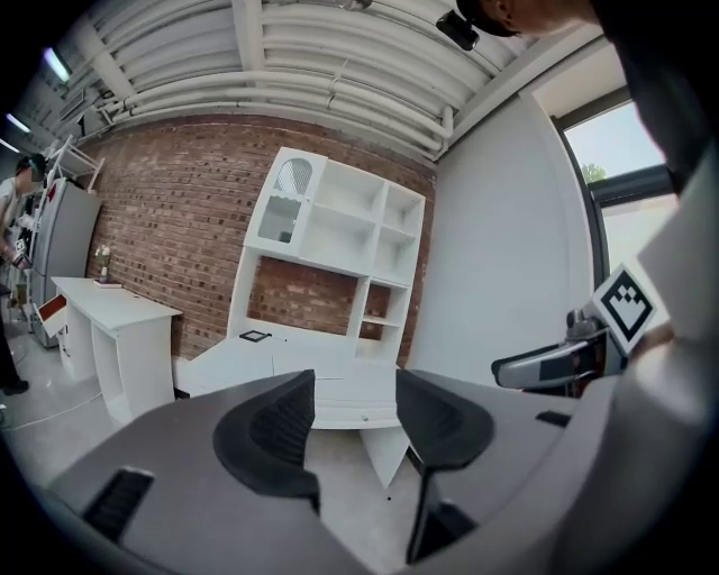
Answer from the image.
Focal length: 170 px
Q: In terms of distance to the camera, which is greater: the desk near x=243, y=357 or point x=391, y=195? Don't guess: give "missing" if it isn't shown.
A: point x=391, y=195
